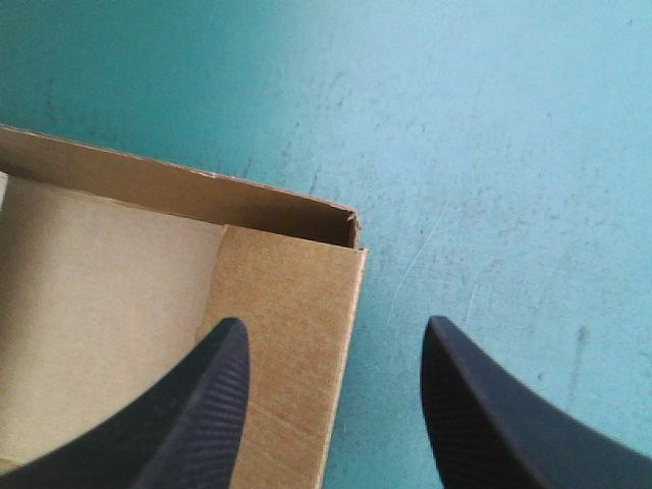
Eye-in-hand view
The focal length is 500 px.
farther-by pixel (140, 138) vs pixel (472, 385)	25.6cm
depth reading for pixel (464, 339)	10.5cm
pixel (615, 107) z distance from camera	34.2cm
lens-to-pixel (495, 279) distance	32.9cm
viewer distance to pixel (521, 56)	34.7cm
